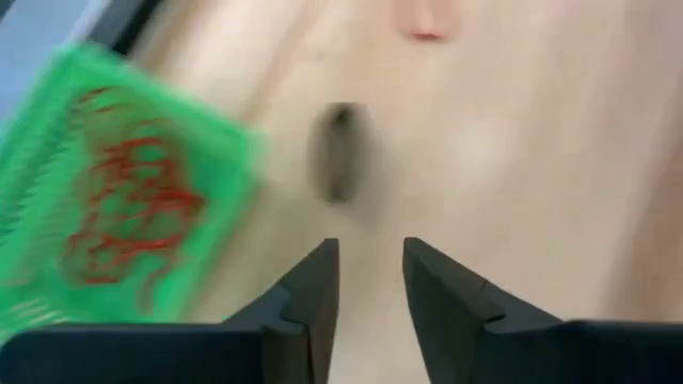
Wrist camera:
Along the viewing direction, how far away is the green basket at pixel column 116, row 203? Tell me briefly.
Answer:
Depth: 204 mm.
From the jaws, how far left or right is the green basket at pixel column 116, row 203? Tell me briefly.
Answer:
145 mm left or so.
